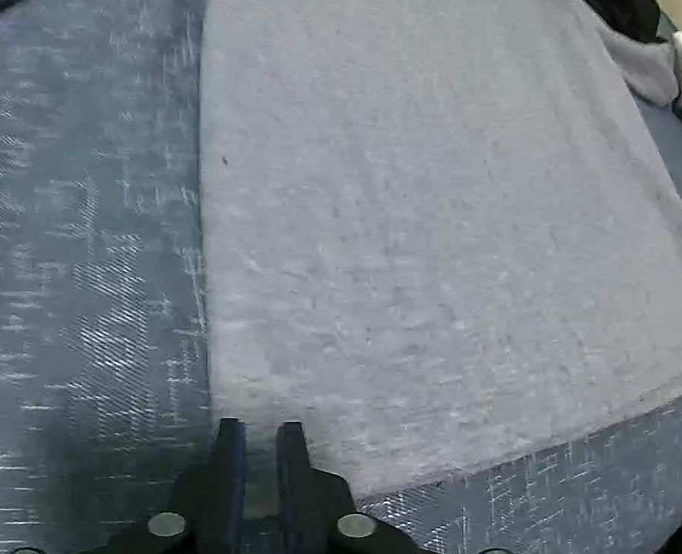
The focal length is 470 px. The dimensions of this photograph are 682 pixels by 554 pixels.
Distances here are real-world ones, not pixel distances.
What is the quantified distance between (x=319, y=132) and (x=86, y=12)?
14.1 cm

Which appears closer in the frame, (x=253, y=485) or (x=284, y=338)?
(x=253, y=485)

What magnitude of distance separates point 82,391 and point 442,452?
0.134 m

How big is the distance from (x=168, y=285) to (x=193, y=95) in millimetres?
97

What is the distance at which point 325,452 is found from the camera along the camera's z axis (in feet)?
0.505

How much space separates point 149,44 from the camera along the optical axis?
0.648 ft

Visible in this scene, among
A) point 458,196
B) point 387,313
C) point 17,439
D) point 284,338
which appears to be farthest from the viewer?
point 458,196

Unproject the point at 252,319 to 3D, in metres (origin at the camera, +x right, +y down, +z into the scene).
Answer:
(-0.031, 0.015, 0.162)

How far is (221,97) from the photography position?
0.640 ft

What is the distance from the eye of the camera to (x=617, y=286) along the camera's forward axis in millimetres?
273

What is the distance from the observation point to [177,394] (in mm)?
142

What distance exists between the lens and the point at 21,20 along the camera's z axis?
17.0 centimetres

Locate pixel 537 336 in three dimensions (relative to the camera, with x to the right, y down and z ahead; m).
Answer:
(0.100, 0.028, 0.218)

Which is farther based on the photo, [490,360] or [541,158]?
[541,158]

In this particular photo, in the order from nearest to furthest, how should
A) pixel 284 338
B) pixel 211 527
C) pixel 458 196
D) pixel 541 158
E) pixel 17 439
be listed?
pixel 211 527 < pixel 17 439 < pixel 284 338 < pixel 458 196 < pixel 541 158

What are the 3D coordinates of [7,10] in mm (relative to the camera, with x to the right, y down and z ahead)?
(-165, -148, 168)

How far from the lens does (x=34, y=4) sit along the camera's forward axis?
0.176m

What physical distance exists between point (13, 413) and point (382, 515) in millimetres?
133

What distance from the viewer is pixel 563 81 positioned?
0.367 m

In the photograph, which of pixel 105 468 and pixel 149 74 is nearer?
pixel 105 468

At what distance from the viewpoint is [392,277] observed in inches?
7.63

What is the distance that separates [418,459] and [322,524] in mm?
95

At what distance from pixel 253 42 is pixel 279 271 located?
0.128 meters
